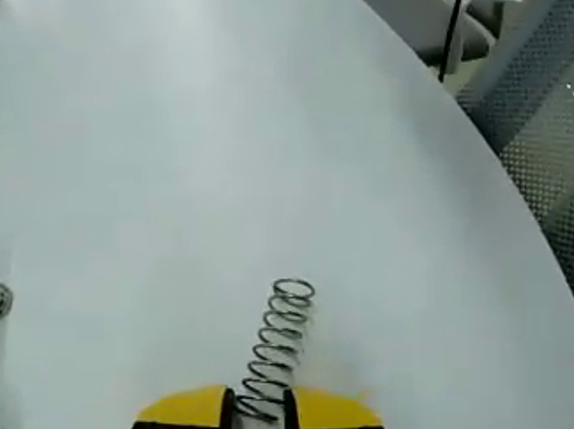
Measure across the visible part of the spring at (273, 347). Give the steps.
True span ≈ 1.6 cm
Opposite edges: (257, 342), (299, 356)
Span in the image = √((299 − 257)² + (356 − 342)²) = 44 px
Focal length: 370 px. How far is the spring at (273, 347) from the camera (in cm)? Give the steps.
Distance = focal length × true span / span in the image = 370 × 1.6 / 44 = 13.5 cm
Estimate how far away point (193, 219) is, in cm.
16.3
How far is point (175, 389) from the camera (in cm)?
12.3
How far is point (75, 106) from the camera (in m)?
0.211
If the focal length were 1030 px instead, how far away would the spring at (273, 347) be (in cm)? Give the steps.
Distance = focal length × true span / span in the image = 1030 × 1.6 / 44 = 37.5 cm
